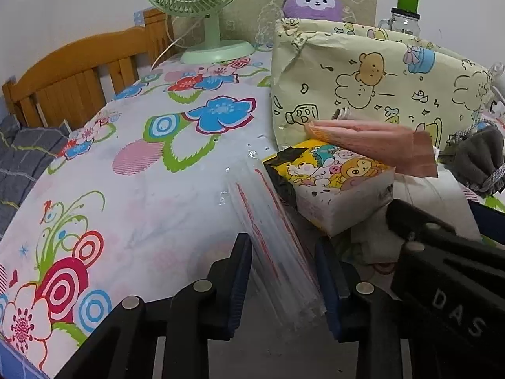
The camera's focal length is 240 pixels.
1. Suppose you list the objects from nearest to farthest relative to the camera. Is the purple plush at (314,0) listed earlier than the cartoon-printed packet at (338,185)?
no
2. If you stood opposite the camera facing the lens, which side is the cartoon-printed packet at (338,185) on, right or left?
left
